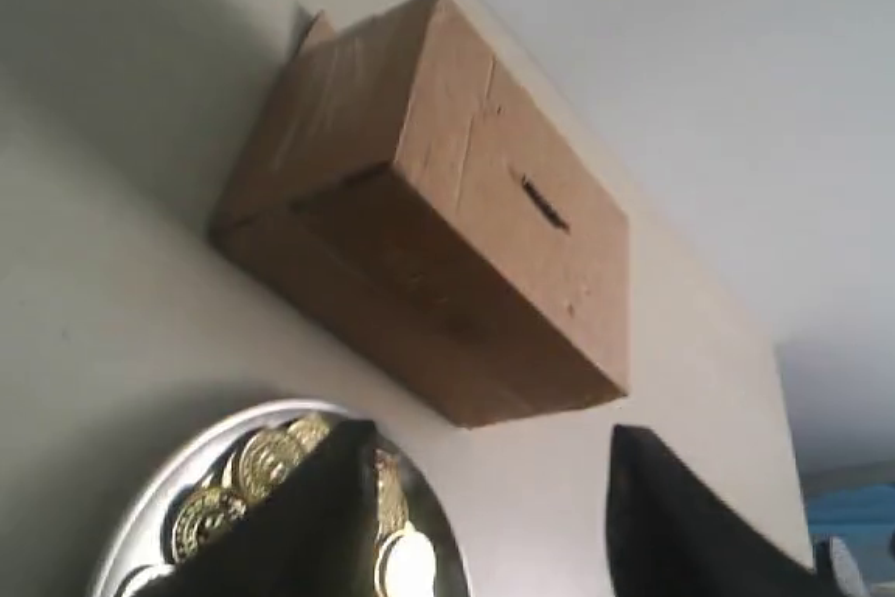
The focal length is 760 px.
> Which is it in the photo: is the silver plate at (135, 543) to the left or to the right of the brown box at (406, 196)?
left
> Versus the gold coin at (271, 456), is the brown box at (406, 196) further right or further left in the image?
right
> Given the gold coin, is the brown box at (406, 196) down or up from it in the picture?
up
> Down or up in the picture: which way must the brown box at (406, 196) go to end up at the silver plate at (135, 543)?
down
> From what you can see, is the brown box at (406, 196) too wide to fit between fingers opened to 0.08 metres? Return a boolean.
true
